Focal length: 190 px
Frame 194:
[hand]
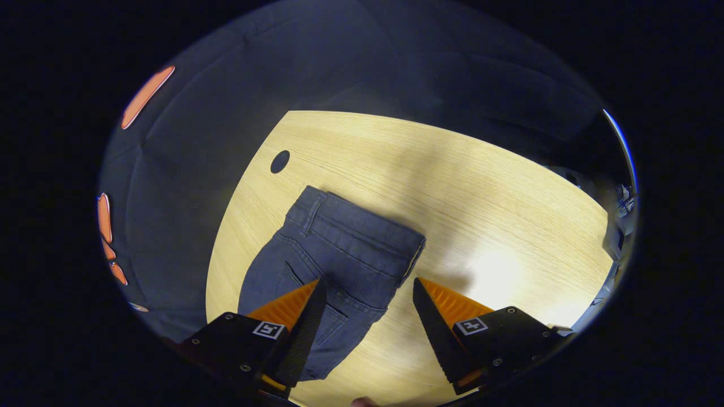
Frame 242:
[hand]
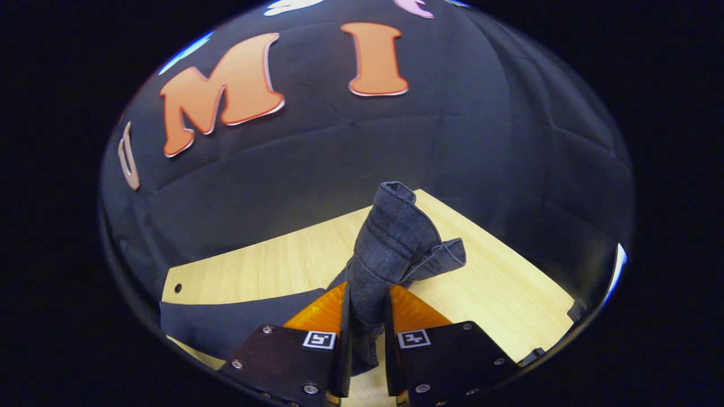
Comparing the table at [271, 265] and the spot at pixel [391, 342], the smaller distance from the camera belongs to the spot at pixel [391, 342].
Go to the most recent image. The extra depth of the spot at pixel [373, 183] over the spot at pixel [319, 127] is 6.3 inches.
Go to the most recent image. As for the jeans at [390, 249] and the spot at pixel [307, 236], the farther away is the spot at pixel [307, 236].
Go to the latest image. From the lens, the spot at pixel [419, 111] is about 17.2 inches away.
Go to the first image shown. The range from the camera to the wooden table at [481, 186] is 6.9 inches.
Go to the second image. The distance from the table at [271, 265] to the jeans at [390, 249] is 16.7 inches.
